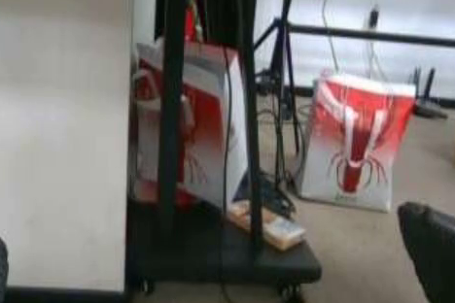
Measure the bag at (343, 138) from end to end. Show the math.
Physical span ≈ 25.9 cm
Edges: (309, 132), (396, 149)
Apparent span = √((396 - 309)² + (149 - 132)²) = 89 px
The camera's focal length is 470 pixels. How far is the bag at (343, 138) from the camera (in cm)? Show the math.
Depth = focal length · physical span / apparent span = 470 · 25.9 / 89 = 136.8 cm
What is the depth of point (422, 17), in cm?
286.5
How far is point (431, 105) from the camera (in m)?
2.896
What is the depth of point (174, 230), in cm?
107.9
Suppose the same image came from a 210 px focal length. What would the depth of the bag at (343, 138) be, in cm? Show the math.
Depth = focal length · physical span / apparent span = 210 · 25.9 / 89 = 61.1 cm
